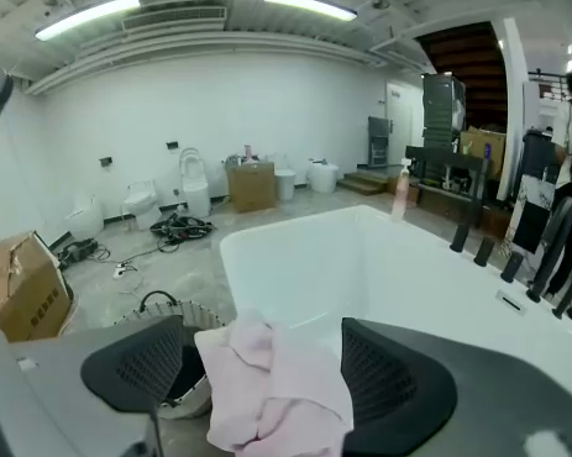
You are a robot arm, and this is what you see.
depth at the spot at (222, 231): 1960 millimetres
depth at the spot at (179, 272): 1313 millimetres
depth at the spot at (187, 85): 2114 millimetres
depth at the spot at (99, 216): 1974 millimetres
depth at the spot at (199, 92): 2227 millimetres
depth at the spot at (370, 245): 833 millimetres
